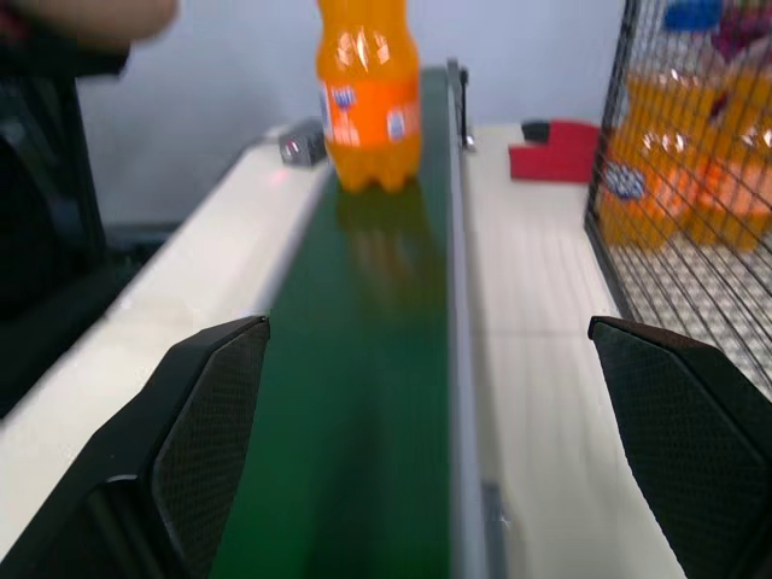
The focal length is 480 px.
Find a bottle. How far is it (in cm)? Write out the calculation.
Position in the image: (368, 104)
Endpoints: (322, 95), (419, 95)
Apparent size = 419 − 322 = 97 px
True size ≈ 5.8 cm
Depth = focal length × true size ÷ apparent size = 480 × 5.8 ÷ 97 = 28.7 cm
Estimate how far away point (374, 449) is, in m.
0.143
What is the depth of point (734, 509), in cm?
6.0
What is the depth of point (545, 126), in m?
0.533
